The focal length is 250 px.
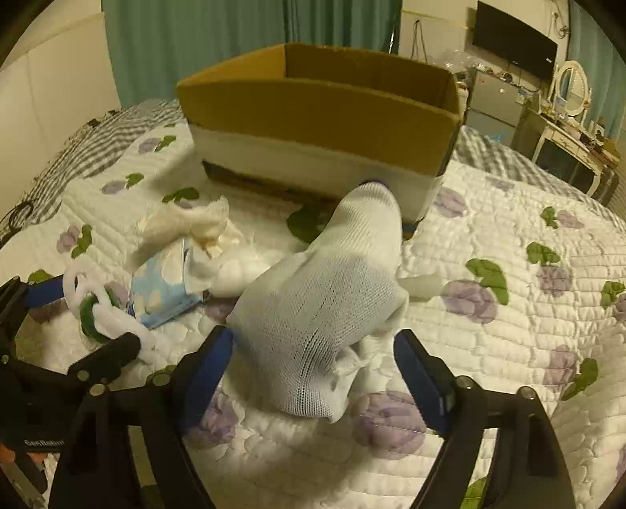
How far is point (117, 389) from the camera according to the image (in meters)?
0.12

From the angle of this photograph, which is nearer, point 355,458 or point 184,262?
point 355,458

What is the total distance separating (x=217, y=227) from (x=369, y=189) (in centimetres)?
10.1

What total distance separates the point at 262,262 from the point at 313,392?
8.4 cm

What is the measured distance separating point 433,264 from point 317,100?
0.477ft

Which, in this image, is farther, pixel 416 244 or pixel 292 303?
pixel 416 244

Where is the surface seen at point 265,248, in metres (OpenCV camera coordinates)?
(-0.037, -0.004, 0.187)

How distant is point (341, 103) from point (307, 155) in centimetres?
4.8

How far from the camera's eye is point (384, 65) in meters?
0.22

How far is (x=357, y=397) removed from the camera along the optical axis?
120 mm

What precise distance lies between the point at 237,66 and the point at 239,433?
1.028 feet

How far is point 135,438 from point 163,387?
0.345ft

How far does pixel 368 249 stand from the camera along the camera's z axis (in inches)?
4.13

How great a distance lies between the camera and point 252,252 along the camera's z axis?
0.15 meters

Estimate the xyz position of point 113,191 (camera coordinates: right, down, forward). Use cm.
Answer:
(-25.7, -8.4, 23.4)

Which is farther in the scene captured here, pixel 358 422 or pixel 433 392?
pixel 358 422

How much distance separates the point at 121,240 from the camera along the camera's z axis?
7.80 inches

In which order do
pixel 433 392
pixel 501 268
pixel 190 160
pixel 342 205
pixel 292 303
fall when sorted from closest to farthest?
1. pixel 433 392
2. pixel 292 303
3. pixel 342 205
4. pixel 501 268
5. pixel 190 160

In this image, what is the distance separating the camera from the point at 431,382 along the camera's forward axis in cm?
7.0

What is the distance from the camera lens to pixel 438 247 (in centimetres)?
19.0

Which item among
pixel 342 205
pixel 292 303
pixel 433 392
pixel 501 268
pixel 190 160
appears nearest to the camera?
pixel 433 392

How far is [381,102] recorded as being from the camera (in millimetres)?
111

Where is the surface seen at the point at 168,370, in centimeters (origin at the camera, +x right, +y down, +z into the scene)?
(-9.5, 7.4, 12.8)
